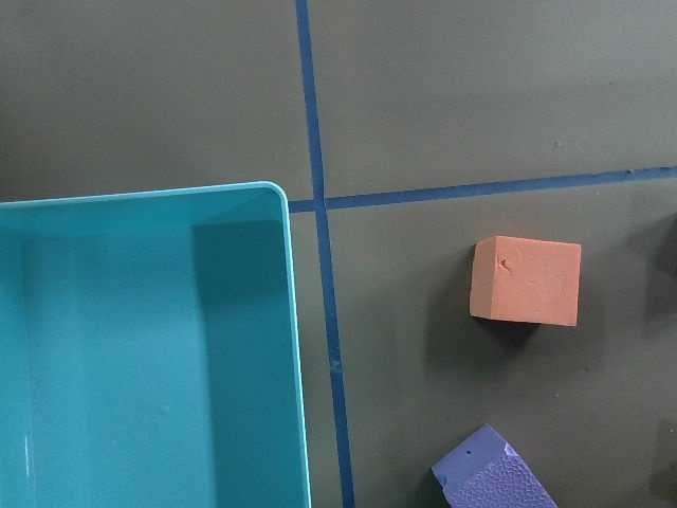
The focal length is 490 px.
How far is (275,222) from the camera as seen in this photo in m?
0.411

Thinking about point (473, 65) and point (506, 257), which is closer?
point (506, 257)

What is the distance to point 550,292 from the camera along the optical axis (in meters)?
0.355

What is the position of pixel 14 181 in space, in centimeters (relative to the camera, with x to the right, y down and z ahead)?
(-27.3, -6.3, 41.2)

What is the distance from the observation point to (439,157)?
0.419m

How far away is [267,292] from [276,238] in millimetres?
46

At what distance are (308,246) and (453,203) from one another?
12.8 cm

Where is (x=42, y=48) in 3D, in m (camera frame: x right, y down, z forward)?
(-0.253, -0.179, 0.419)

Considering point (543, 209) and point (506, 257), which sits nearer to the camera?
point (506, 257)

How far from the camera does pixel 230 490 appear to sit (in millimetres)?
400

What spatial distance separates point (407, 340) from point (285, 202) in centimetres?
16.9

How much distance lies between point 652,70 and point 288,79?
0.316 m

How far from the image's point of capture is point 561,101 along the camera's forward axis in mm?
423

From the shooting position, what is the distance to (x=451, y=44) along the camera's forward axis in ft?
1.390

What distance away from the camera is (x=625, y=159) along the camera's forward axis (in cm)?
42.0

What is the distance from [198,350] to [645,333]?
0.374m

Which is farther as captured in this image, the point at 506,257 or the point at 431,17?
the point at 431,17

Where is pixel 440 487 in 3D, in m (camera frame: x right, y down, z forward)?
(0.083, 0.189, 0.404)

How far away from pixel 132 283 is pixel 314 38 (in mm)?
258

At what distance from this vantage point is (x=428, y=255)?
41.4 cm

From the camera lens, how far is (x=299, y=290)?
0.411m
